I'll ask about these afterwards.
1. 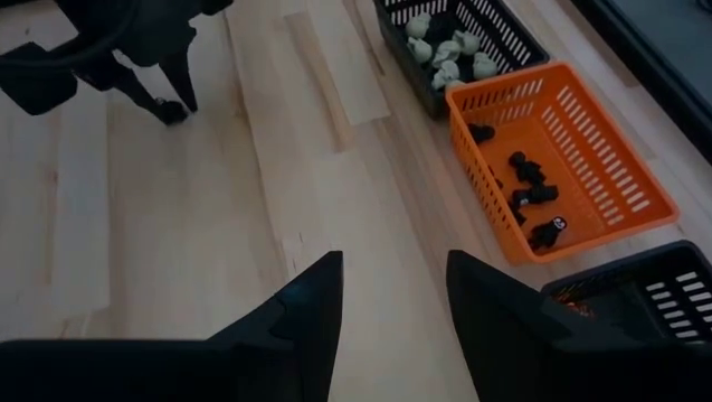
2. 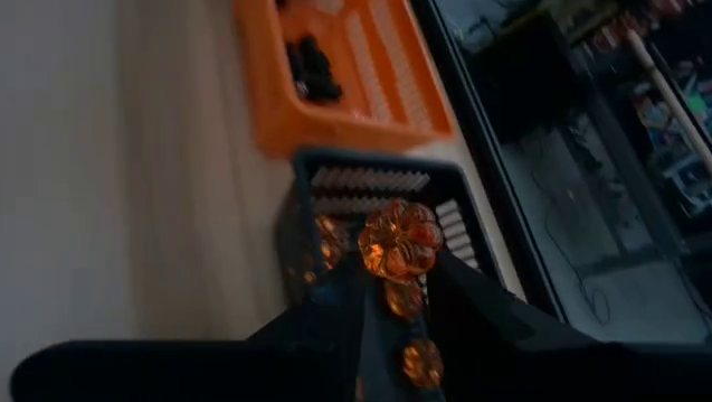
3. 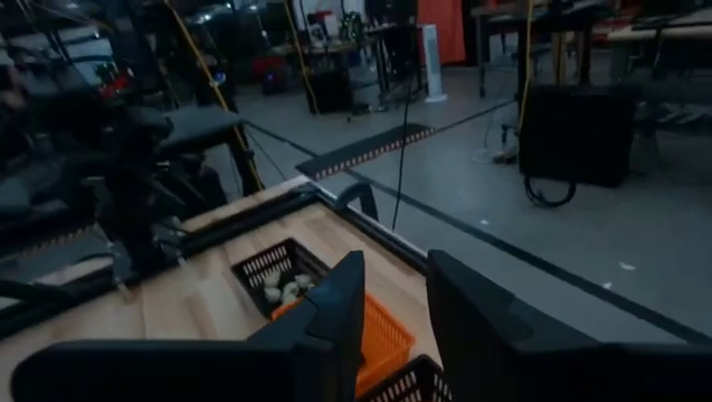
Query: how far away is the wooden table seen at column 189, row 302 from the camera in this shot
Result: Approx. 23.5 inches.
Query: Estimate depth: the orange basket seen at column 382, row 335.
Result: Approx. 17.3 inches.
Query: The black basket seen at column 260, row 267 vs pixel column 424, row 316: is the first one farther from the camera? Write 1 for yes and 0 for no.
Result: 1
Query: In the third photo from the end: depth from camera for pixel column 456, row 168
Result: Approx. 13.0 inches.
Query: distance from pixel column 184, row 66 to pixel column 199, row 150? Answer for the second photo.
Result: Approx. 2.0 inches.
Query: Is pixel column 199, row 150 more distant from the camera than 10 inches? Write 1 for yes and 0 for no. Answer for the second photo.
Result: 0
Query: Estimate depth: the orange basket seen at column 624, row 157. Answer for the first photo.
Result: Approx. 10.7 inches.
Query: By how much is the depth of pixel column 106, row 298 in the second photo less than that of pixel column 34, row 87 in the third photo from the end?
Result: 4.5 inches.
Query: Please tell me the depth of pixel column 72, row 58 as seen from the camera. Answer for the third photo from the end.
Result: Approx. 9.9 inches.
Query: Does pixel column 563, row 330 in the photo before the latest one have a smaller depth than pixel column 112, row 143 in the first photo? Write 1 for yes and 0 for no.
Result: 1
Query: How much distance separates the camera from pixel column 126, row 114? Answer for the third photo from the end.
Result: Approx. 14.5 inches.
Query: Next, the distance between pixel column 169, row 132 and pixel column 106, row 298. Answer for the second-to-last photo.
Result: Approx. 3.2 inches.
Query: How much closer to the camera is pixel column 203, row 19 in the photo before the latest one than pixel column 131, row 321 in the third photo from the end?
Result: 2.5 inches.
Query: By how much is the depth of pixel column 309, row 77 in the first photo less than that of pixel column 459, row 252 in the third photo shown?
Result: 59.9 inches.
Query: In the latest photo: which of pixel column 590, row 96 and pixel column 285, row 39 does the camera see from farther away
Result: Pixel column 285, row 39.
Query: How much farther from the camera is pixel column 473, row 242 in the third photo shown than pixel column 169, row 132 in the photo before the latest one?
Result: 70.2 inches.
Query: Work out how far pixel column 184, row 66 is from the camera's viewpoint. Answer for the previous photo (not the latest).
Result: Approx. 7.7 inches.
